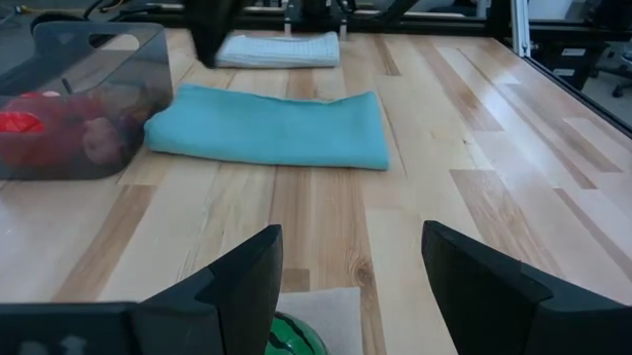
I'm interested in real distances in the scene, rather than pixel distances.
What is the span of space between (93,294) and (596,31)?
0.931 metres

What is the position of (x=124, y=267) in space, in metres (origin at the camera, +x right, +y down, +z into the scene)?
(-0.131, 0.061, 0.227)

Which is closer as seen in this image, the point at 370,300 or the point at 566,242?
the point at 370,300

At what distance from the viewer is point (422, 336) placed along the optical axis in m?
0.195

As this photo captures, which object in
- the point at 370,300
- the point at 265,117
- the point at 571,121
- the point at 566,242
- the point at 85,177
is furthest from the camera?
the point at 571,121

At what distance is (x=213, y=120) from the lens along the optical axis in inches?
13.87

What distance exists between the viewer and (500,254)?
7.9cm

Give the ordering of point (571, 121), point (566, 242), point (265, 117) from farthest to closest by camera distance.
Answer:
1. point (571, 121)
2. point (265, 117)
3. point (566, 242)

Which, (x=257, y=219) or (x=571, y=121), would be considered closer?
(x=257, y=219)

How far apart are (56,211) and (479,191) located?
35.6cm

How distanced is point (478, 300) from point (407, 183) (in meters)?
0.236

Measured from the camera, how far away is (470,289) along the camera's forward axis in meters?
0.077

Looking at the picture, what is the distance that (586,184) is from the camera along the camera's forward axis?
310 millimetres

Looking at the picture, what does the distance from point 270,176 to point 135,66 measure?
0.546 feet

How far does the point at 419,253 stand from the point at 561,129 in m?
0.289

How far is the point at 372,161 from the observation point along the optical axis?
1.036ft

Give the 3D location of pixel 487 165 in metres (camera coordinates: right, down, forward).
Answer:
(0.172, -0.012, 0.330)

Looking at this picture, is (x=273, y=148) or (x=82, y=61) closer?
(x=273, y=148)

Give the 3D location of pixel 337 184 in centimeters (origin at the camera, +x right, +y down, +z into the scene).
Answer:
(1.9, 0.7, 30.1)

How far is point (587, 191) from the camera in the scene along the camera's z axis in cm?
30.2

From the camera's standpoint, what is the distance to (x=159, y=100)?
1.228ft

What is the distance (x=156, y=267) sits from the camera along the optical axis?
0.748 feet

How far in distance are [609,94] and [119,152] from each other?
400.2 centimetres
